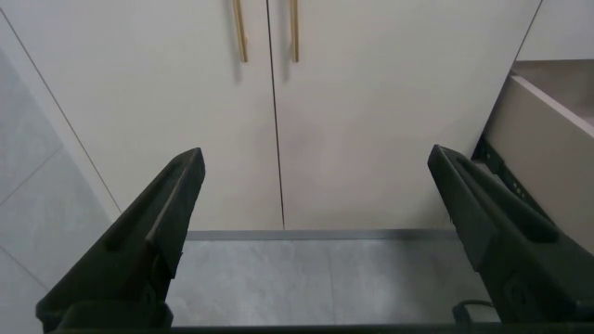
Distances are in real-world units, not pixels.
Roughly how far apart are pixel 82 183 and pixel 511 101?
0.893 meters

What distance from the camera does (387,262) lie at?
84.8 cm

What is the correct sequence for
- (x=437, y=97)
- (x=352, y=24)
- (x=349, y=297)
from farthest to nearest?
(x=349, y=297), (x=437, y=97), (x=352, y=24)

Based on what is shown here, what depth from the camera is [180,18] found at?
1.525ft

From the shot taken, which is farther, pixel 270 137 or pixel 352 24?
pixel 270 137

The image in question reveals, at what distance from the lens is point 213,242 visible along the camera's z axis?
90.2cm

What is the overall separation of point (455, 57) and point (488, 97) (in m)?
0.117

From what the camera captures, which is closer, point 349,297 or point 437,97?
point 437,97

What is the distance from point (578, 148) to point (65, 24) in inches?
30.93

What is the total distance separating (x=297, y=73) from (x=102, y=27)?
0.321 metres

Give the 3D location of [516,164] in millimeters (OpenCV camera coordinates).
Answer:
(383, -9, 530)

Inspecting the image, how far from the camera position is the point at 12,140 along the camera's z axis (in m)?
0.515

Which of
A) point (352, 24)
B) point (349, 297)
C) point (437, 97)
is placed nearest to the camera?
point (352, 24)

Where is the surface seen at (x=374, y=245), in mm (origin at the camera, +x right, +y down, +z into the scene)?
(221, 222, 888)

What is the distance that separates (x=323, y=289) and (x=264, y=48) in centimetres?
61.0

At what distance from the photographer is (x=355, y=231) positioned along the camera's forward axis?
869 mm

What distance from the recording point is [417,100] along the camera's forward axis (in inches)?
22.13

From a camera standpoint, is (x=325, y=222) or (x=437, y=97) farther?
(x=325, y=222)

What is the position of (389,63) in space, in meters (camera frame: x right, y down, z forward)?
(0.154, -0.182, 0.516)

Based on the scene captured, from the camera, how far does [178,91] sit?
0.544 meters

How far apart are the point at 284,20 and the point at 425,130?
34.4 centimetres

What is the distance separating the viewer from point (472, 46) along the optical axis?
49.9cm

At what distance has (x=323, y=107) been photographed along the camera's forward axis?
56.8 cm
